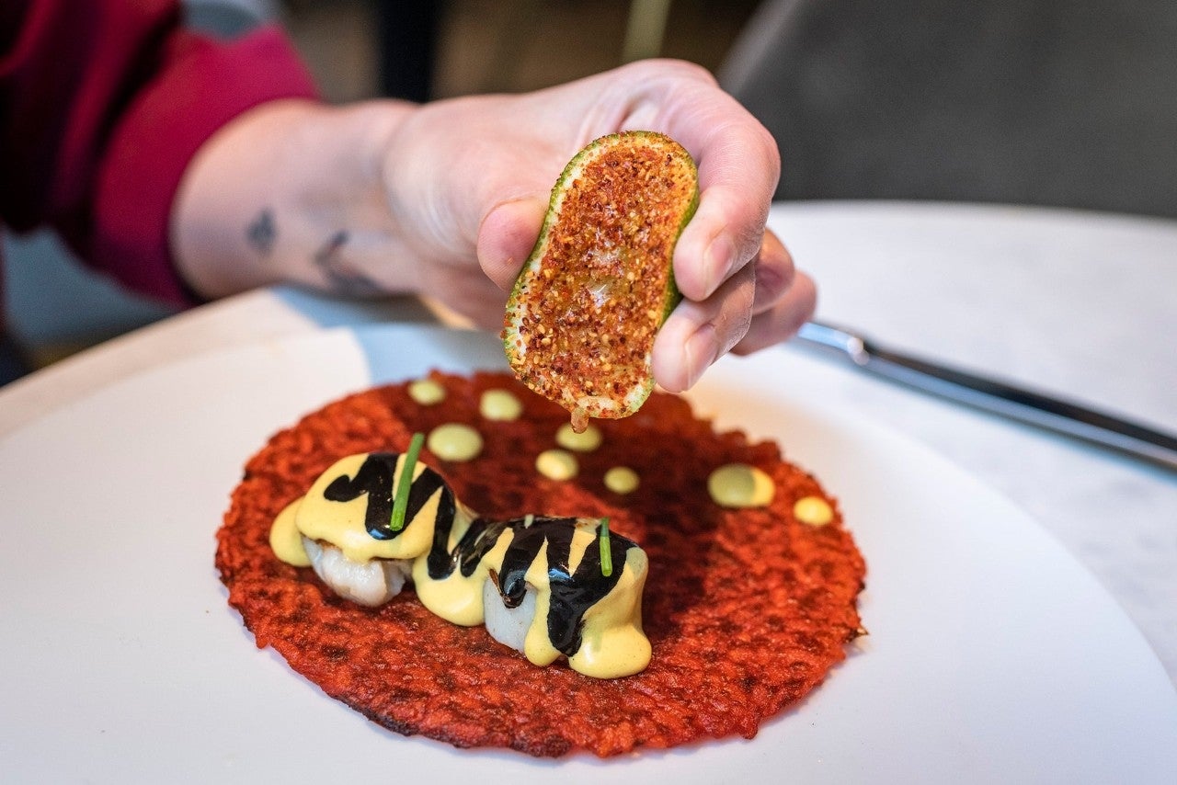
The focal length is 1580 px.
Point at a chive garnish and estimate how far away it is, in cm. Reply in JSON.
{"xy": [405, 483], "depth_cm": 33.0}
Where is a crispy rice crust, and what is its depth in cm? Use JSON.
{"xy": [480, 688], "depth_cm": 31.7}
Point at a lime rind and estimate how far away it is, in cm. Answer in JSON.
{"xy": [533, 272], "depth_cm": 32.6}
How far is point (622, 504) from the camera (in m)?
0.381
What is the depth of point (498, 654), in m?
0.326
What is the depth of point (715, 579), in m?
0.358
